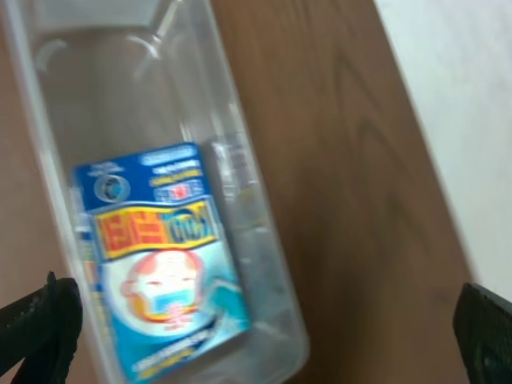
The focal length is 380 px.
finger-to-blue packet gap:
8.8 inches
